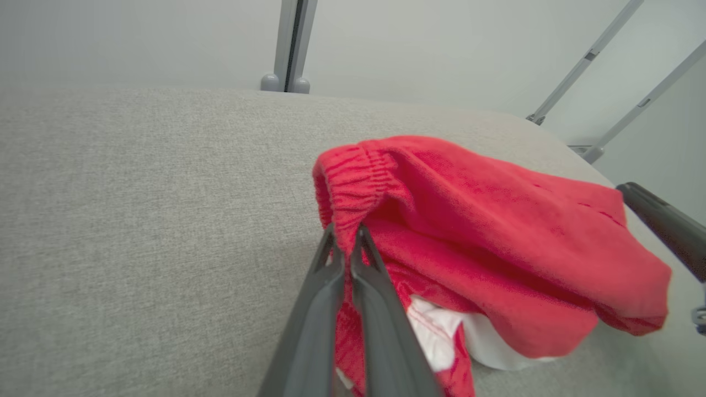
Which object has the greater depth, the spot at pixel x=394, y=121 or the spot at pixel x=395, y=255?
the spot at pixel x=394, y=121
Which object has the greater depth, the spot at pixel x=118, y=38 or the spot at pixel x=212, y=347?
the spot at pixel x=118, y=38
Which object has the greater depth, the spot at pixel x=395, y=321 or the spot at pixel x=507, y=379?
the spot at pixel x=507, y=379
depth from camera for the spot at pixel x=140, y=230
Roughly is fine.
155 millimeters
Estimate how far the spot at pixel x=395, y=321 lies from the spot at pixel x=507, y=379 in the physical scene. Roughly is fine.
158 millimeters
